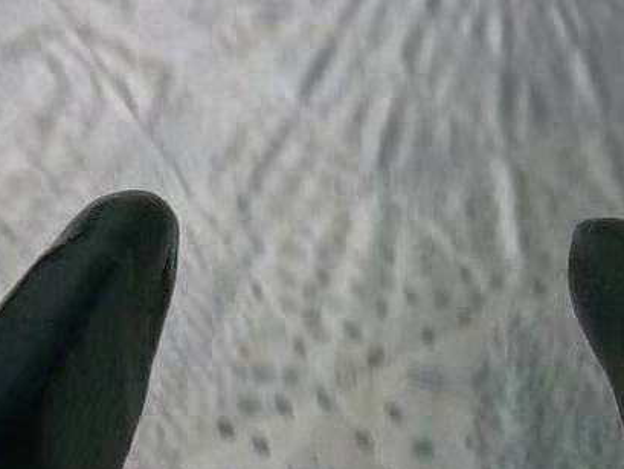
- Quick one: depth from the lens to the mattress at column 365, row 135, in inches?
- Looks like 15.2 inches.
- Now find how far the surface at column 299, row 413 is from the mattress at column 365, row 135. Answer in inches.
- About 7.8 inches, straight-line.
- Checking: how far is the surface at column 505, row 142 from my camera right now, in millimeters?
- About 391 millimeters from the camera.
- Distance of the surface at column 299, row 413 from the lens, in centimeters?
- 24.0 centimeters, roughly.
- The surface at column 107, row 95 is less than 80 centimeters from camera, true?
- Yes
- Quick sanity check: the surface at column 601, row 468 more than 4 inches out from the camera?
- Yes
